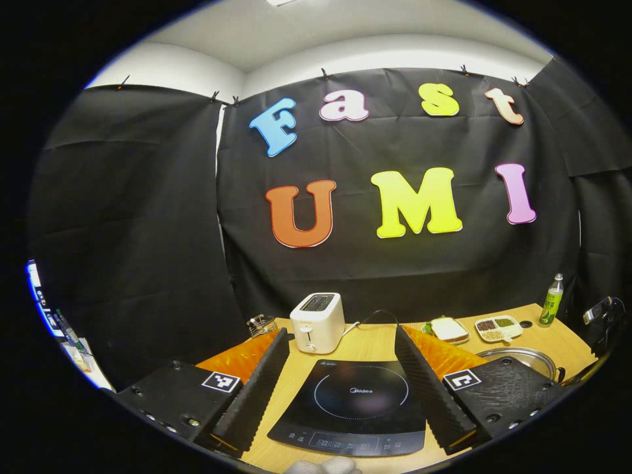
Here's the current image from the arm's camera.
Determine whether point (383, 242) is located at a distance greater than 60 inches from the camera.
no
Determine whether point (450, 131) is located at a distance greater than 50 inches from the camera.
no
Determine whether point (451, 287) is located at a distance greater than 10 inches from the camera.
yes
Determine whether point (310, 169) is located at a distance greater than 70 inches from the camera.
no
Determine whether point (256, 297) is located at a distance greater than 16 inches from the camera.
yes
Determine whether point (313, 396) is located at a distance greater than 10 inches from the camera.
yes
